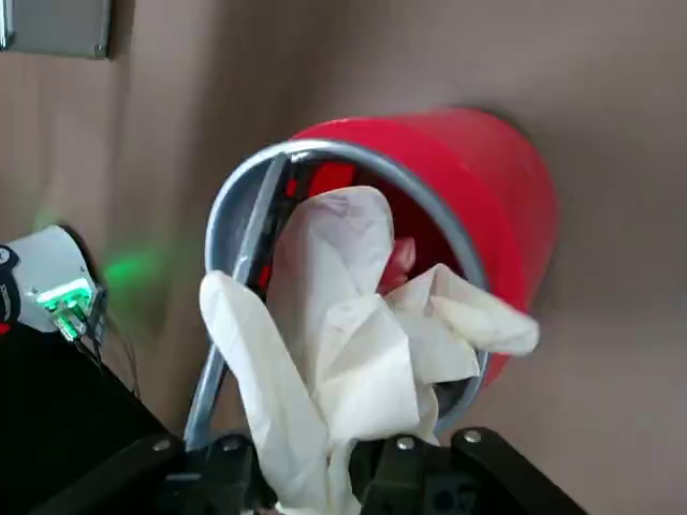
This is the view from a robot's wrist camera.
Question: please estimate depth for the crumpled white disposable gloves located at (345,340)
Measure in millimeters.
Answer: 125 millimeters

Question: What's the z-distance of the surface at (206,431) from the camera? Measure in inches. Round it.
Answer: 6 inches

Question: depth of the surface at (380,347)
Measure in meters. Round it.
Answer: 0.12 meters

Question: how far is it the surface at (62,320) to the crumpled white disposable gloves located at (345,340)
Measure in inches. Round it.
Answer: 30 inches

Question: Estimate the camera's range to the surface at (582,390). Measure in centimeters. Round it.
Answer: 37 centimeters

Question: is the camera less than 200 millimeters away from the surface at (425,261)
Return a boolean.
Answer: False

